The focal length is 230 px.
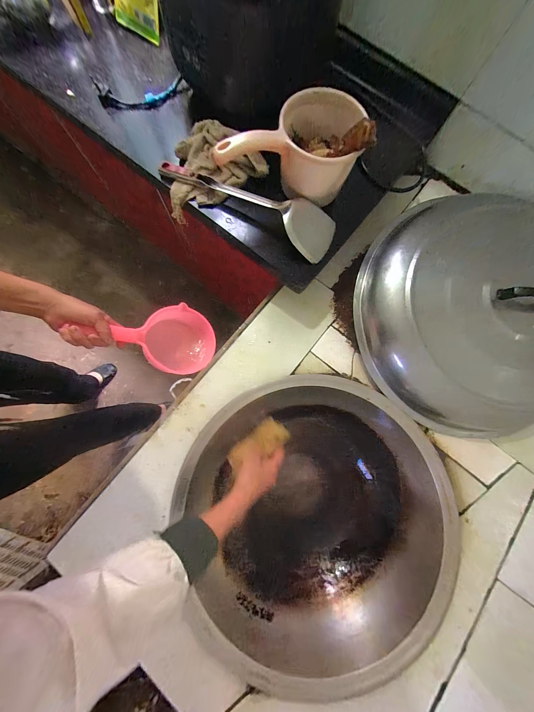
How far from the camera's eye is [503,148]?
1.614 feet

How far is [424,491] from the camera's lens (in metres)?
0.479

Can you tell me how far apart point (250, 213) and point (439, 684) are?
0.926 metres

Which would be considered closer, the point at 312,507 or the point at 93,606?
the point at 93,606

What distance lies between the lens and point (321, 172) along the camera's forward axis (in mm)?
395

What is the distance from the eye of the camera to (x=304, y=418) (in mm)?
592

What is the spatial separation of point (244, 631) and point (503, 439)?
645mm

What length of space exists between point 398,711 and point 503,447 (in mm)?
500

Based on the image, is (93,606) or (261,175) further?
(261,175)

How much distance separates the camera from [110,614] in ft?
0.795

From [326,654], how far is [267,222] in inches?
32.30

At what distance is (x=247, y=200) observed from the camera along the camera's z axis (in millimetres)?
446

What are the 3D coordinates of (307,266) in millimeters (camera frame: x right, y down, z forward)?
(82, -184, 462)

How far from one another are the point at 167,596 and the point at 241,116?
2.866 feet

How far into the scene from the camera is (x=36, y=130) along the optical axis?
660 millimetres

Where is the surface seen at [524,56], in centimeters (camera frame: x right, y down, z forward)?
(45.7, -53.3, 40.2)

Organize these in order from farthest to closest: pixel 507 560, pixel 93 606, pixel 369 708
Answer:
pixel 507 560
pixel 369 708
pixel 93 606

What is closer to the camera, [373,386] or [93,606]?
[93,606]

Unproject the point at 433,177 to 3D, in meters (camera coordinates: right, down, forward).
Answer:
(0.438, -0.470, 0.594)

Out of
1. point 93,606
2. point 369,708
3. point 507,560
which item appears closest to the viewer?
point 93,606

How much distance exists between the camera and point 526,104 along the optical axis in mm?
441

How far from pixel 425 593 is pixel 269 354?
21.51 inches

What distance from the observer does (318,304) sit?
1.779 feet
